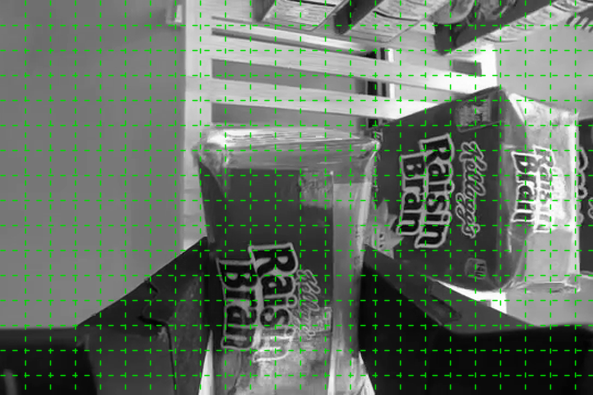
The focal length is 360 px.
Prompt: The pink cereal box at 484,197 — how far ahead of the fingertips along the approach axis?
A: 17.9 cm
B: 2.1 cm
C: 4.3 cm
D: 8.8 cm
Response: B

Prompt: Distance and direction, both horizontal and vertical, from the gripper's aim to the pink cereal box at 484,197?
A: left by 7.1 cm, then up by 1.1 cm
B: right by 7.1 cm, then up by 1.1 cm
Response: B

